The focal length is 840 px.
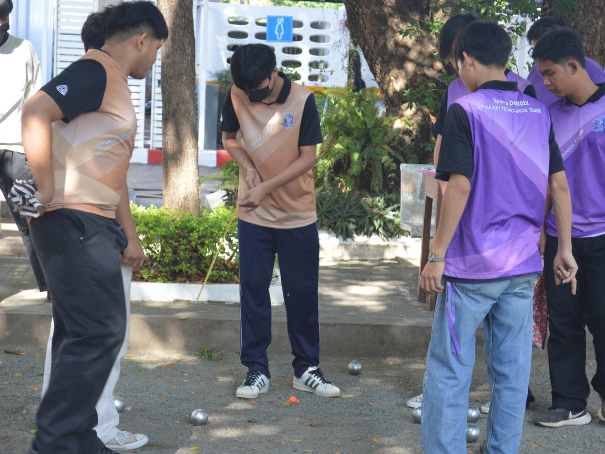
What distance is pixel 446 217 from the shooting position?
3398 mm

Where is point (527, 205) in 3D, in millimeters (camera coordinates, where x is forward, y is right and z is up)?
(3472, 942, 91)

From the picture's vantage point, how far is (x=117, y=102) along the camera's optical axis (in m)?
3.46

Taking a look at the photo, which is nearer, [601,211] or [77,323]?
[77,323]

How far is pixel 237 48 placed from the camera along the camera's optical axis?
4.60 metres

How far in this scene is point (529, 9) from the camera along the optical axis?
7993mm

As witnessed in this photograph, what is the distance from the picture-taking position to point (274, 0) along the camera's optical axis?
25.9 meters

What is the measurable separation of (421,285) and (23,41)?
374 centimetres

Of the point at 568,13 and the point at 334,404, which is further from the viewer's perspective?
the point at 568,13

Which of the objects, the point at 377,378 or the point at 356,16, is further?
the point at 356,16

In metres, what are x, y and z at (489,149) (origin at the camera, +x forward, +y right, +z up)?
(3.40, 0.77, 0.32)

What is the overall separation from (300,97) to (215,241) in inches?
74.4

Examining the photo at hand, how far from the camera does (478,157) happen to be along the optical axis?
3408 mm

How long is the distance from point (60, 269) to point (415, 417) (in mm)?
2040

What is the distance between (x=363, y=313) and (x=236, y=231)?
1.18 meters

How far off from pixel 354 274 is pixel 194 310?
6.52 feet

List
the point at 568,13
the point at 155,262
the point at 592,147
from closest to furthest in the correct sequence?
1. the point at 592,147
2. the point at 155,262
3. the point at 568,13

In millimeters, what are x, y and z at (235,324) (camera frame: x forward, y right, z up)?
(5577, -444, -644)

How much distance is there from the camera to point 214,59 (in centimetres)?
1520

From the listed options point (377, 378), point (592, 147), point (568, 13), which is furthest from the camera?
point (568, 13)

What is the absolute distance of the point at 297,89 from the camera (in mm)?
4702

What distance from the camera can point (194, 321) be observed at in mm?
5555

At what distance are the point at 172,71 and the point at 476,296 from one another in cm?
413
